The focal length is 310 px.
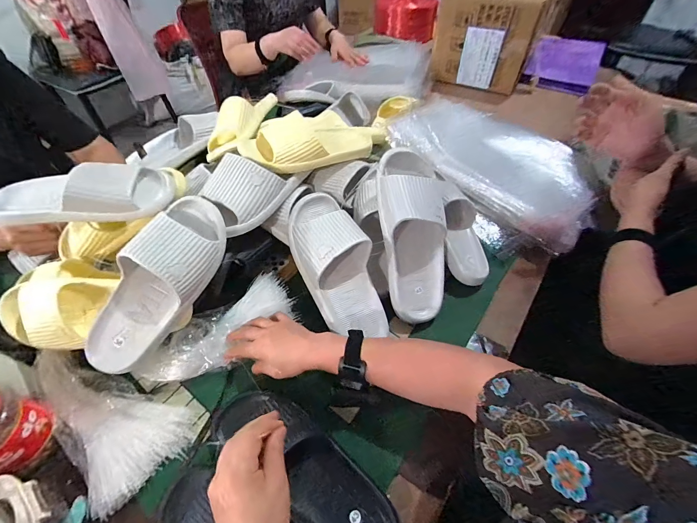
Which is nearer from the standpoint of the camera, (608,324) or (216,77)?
(608,324)

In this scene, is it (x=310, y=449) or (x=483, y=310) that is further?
(x=483, y=310)

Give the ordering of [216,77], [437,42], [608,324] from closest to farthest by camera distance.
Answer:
[608,324] → [437,42] → [216,77]

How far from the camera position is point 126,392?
45.8 centimetres

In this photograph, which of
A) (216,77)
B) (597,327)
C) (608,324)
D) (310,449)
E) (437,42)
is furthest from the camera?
(216,77)

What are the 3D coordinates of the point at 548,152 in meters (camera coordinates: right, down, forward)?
(0.482, -0.264, 0.754)

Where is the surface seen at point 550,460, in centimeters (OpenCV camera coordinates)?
(16.9, 16.6, 26.2)

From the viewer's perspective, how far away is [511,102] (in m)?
1.07

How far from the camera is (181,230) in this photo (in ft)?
1.43

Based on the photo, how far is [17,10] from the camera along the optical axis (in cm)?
165.0

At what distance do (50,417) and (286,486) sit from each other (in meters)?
0.37

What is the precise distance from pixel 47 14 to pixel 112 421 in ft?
7.35

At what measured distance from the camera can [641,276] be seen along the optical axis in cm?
45.3

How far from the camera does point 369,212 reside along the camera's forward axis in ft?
1.84

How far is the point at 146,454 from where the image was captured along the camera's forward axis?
1.366ft

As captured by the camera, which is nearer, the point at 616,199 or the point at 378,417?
the point at 378,417

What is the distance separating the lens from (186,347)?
484 millimetres

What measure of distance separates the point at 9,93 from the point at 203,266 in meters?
0.69

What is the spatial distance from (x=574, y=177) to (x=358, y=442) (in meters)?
0.70

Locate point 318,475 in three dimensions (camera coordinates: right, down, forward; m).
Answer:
(-0.038, 0.272, 0.397)

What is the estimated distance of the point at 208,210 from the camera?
1.535ft

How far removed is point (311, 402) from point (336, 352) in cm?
10.6

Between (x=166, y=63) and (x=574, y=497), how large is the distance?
2.91 metres
